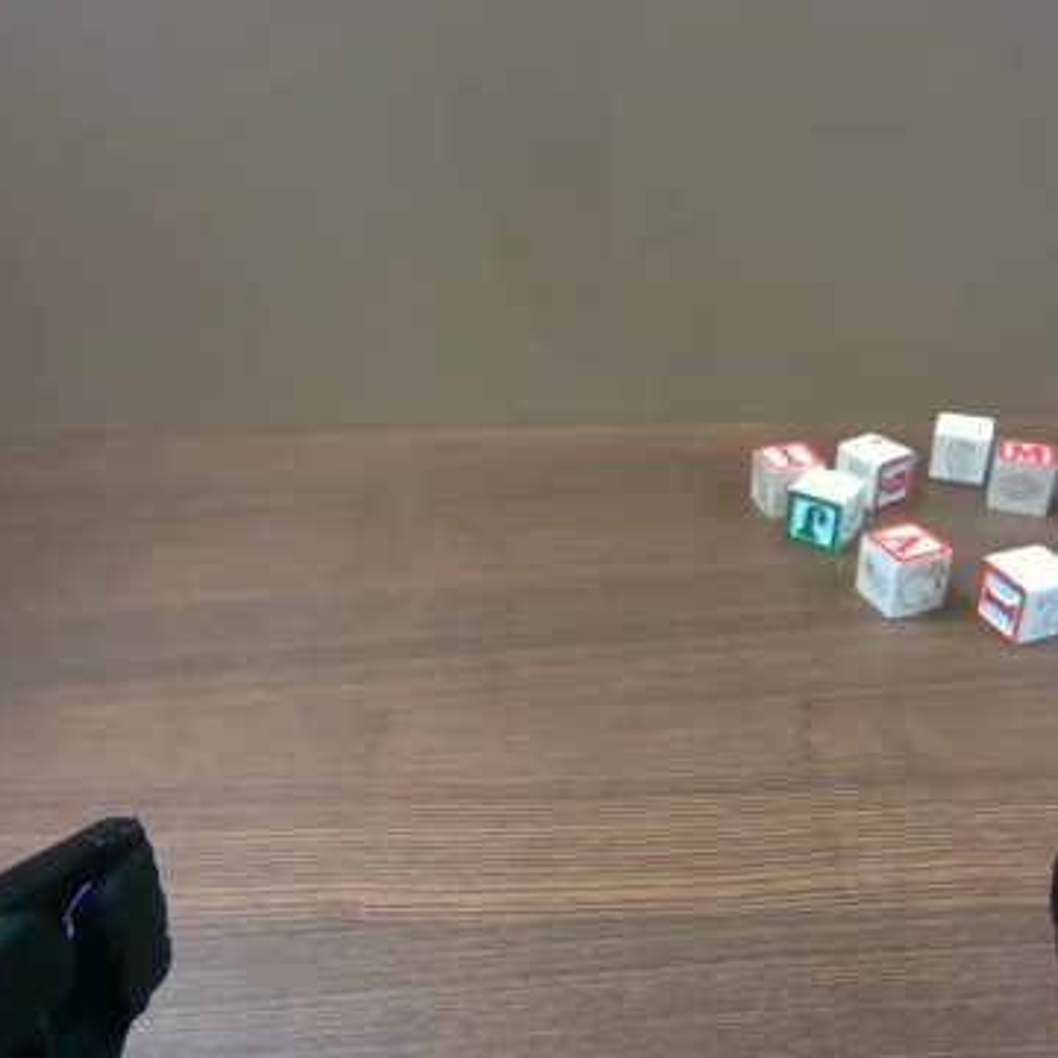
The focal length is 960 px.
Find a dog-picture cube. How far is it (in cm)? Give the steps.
Position in the image: (900, 548)
Edges: (903, 524), (903, 615)
Size in the image = 615 - 524 = 91 px
Actual size ~ 4.1 cm
Distance from the camera = focal length * actual size / size in the image = 960 * 4.1 / 91 = 43.3 cm
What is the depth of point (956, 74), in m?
0.531
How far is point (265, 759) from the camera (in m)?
0.357
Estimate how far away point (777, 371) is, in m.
0.614
